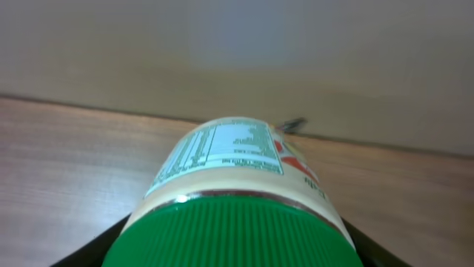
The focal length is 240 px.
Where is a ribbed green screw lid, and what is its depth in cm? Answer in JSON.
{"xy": [218, 231], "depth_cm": 5.3}
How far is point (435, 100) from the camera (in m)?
0.247
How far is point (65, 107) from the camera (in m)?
0.433
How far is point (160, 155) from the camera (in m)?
0.374
